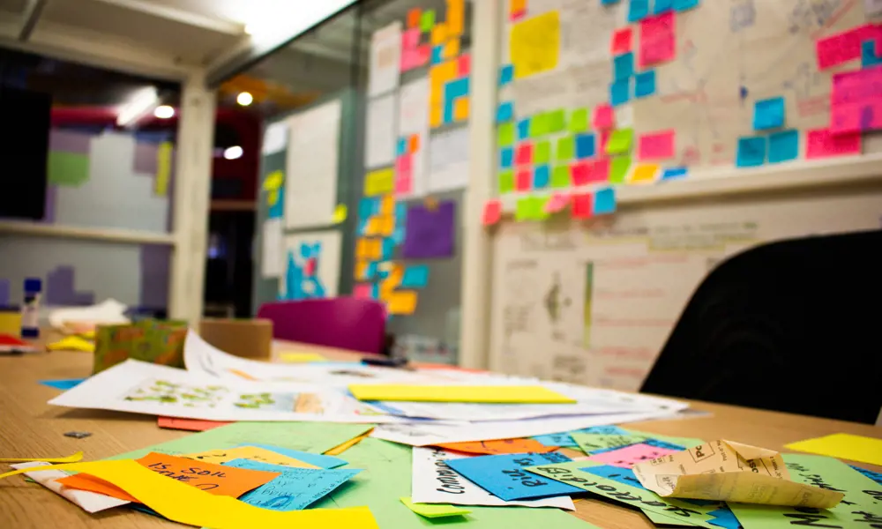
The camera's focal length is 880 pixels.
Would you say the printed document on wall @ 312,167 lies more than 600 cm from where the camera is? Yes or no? no
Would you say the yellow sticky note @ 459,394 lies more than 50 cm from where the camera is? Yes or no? yes
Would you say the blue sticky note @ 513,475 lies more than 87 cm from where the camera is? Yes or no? no
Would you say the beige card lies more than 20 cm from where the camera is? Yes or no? yes
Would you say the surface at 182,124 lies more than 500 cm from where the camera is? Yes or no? no
